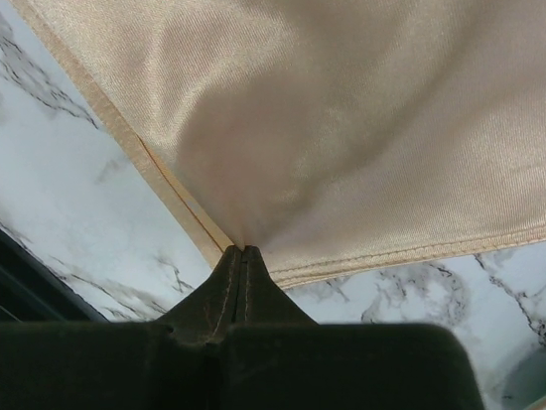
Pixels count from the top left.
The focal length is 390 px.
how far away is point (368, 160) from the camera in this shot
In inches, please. 5.0
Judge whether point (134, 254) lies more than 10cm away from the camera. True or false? True
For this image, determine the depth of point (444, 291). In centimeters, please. 16.1
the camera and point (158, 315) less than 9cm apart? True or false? False
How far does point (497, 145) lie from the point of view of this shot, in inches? 4.6
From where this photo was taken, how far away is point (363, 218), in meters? 0.141
